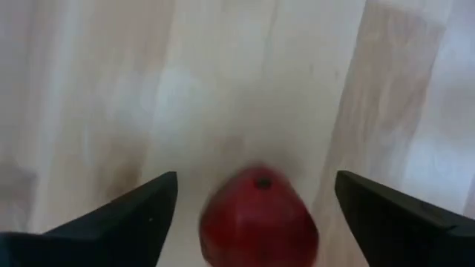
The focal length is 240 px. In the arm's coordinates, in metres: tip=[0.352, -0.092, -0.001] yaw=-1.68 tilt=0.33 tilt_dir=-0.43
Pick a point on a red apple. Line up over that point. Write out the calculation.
Red apple: pixel (258, 216)
Spot straight below the gripper: (261, 177)
Offset right in the image ~ -0.005 m
Offset up in the image ~ -0.010 m
Image right, in the arm's axes = (cos(yaw), sin(yaw)) = (cos(-1.68), sin(-1.68)) = (-0.109, -0.994)
Image up, in the arm's axes = (-sin(yaw), cos(yaw)) = (0.994, -0.109)
Move = offset right * image right + offset up * image up = -0.005 * (-0.109, -0.994) + (-0.010) * (0.994, -0.109) = (-0.009, 0.006) m
Target = tip + move = (0.352, -0.092) + (-0.009, 0.006) = (0.343, -0.086) m
Distance to move = sqrt((-0.009)**2 + 0.006**2) = 0.011 m
Lined up before the move (within 0.02 m)? 0.011 < 0.02, so yes
